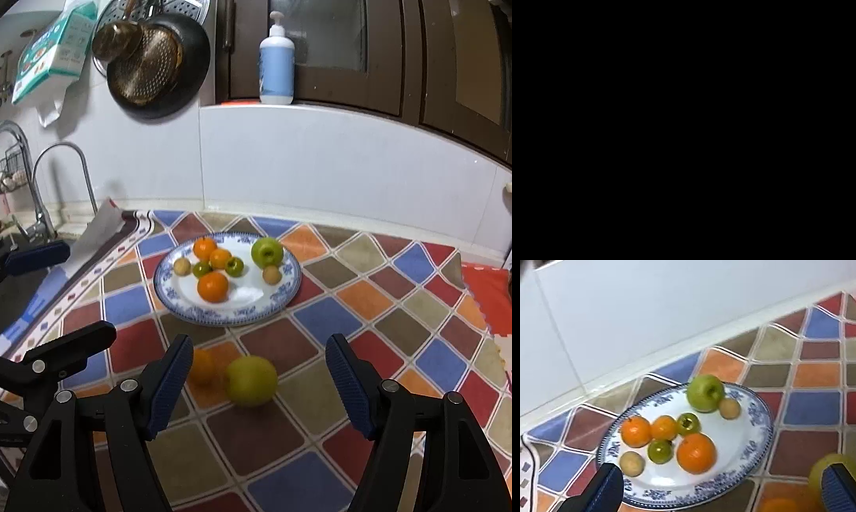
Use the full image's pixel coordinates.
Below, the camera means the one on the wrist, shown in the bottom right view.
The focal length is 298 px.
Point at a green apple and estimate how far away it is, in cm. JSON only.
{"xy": [705, 391], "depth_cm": 37.0}
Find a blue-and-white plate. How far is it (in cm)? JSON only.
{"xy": [755, 441], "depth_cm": 31.5}
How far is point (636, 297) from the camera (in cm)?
40.5
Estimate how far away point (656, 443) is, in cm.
32.2
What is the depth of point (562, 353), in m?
0.382
